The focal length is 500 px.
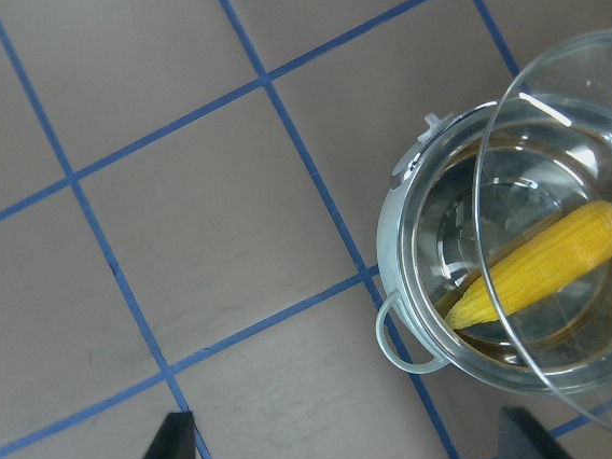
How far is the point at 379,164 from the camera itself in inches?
21.24

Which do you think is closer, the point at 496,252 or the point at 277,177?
the point at 496,252

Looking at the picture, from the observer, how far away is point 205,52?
0.551 m

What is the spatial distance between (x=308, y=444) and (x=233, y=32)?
0.455m

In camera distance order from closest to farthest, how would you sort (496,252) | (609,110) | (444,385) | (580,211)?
(609,110)
(580,211)
(496,252)
(444,385)

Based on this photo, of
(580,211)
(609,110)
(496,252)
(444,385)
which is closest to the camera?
(609,110)

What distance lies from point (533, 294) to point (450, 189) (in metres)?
0.122

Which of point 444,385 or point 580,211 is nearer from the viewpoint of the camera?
point 580,211

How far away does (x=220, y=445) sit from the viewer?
1.759 ft

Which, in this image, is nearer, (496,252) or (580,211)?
(580,211)

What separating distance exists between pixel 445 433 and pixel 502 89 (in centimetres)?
37.3

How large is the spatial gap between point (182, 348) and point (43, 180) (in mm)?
242

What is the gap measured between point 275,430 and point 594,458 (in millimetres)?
339

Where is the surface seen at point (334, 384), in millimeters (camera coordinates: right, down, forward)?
(31, 167, 533)

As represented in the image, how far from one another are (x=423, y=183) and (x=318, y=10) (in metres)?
0.258

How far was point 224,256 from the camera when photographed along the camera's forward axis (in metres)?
0.543

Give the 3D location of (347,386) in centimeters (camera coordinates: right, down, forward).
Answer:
(4.5, 16.9, 53.3)

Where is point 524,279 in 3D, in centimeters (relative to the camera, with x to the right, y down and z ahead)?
(19.2, 4.4, 43.7)

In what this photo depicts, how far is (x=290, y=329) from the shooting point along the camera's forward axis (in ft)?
1.763

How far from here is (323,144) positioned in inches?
21.36

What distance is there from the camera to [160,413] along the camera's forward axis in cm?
54.0

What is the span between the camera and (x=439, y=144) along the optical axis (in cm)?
40.9

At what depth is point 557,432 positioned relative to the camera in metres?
0.522
